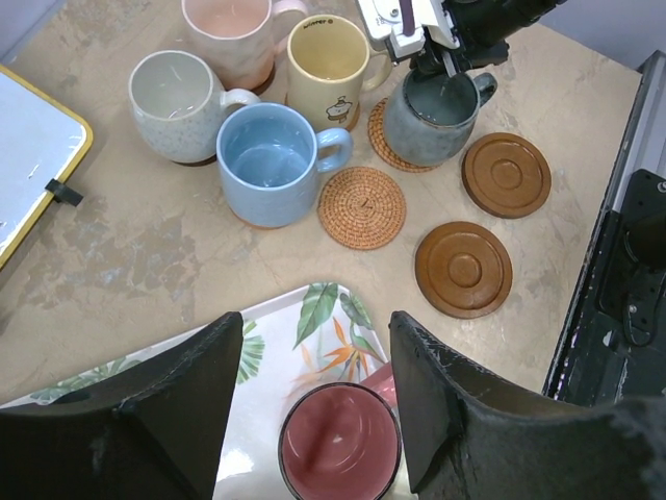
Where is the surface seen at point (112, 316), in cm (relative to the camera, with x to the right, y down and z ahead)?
(-22.6, 6.3, 40.2)

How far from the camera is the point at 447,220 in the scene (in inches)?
18.54

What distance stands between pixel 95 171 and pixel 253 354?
26.5 cm

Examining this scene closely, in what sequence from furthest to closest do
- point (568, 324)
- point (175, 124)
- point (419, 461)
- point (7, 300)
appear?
point (568, 324) > point (7, 300) > point (175, 124) > point (419, 461)

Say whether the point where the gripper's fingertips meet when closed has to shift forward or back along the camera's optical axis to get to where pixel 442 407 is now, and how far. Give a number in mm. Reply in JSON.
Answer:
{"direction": "back", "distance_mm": 69}

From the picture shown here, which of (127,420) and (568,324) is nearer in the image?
(127,420)

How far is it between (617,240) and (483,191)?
0.574 feet

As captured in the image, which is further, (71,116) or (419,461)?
(71,116)

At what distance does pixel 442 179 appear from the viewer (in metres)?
0.484

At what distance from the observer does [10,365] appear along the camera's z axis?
0.380 metres

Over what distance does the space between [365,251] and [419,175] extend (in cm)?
11.7

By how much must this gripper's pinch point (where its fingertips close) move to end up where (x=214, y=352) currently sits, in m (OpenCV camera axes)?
(-0.026, 0.003, -0.036)

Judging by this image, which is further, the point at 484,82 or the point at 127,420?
the point at 484,82

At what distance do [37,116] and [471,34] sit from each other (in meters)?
0.410

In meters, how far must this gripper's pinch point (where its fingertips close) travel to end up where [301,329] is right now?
0.273

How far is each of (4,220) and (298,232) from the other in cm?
28.0

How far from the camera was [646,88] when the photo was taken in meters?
0.554

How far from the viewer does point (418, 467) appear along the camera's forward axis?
10.1cm

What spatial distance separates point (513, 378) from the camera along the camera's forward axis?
1.415 feet

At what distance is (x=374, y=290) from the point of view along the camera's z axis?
0.439 meters

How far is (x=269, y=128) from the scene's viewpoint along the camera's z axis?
41.7cm

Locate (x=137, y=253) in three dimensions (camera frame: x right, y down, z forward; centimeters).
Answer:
(-20.9, 0.0, 42.0)

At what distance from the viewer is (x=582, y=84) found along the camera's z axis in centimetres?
54.7

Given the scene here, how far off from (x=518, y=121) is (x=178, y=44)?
0.438 meters

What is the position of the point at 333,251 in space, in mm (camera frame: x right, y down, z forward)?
(-5, -2, 445)

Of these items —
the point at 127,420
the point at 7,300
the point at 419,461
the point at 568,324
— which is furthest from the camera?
the point at 568,324

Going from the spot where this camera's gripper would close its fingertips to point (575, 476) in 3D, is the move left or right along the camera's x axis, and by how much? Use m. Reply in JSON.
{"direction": "right", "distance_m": 0.033}
